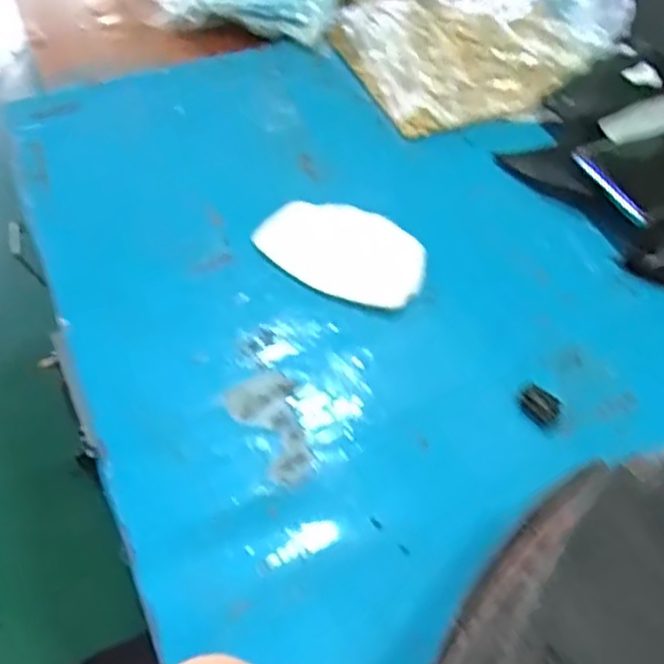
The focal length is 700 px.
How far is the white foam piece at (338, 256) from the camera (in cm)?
41.6
